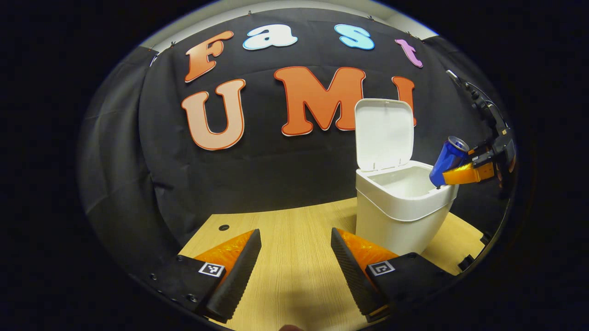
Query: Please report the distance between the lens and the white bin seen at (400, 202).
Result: 172 millimetres.
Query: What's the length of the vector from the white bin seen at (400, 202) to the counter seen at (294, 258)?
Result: 387 millimetres.
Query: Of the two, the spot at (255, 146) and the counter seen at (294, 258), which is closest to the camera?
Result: The counter seen at (294, 258).
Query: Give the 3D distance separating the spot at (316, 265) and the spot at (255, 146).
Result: 523 millimetres.
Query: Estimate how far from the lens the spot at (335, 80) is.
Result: 456 millimetres.
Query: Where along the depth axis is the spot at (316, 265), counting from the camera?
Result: 353 millimetres.
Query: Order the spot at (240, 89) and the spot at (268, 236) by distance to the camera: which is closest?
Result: The spot at (240, 89).
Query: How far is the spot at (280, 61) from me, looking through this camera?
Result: 415 millimetres.
